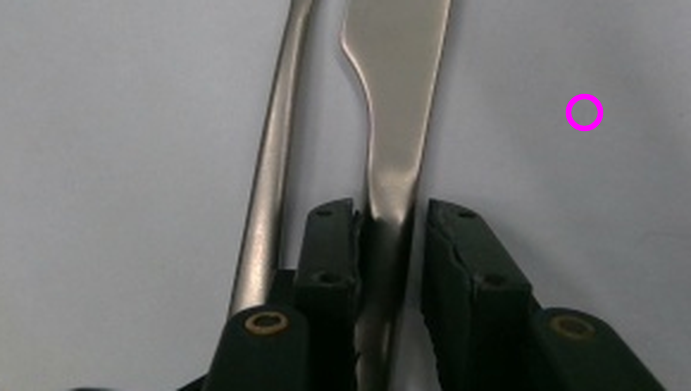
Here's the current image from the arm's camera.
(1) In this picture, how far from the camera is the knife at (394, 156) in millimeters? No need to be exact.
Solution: about 107 millimetres
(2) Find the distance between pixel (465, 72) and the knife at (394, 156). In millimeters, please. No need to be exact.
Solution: about 22 millimetres
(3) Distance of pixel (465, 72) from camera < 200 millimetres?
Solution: yes
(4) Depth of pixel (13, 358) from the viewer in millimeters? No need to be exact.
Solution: about 115 millimetres
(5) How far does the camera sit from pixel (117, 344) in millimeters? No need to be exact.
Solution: about 113 millimetres
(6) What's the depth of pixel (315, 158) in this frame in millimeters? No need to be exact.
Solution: about 109 millimetres
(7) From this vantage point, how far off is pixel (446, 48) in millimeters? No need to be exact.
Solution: about 107 millimetres
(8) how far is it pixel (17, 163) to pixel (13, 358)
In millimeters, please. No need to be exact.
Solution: about 44 millimetres
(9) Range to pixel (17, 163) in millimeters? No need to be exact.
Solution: about 115 millimetres
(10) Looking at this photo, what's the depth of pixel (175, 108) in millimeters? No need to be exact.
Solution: about 112 millimetres
